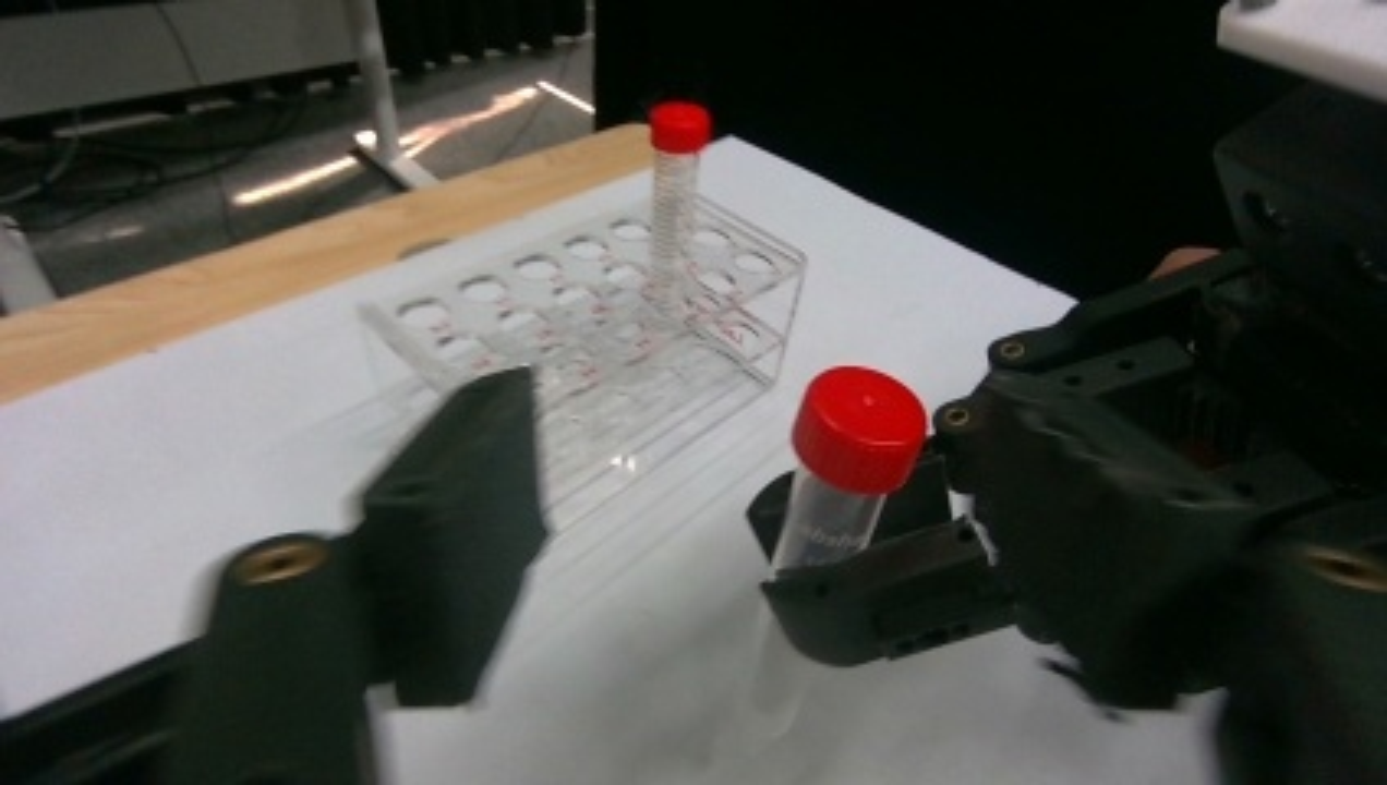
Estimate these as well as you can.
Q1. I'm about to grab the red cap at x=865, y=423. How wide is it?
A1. Around 1.9 centimetres

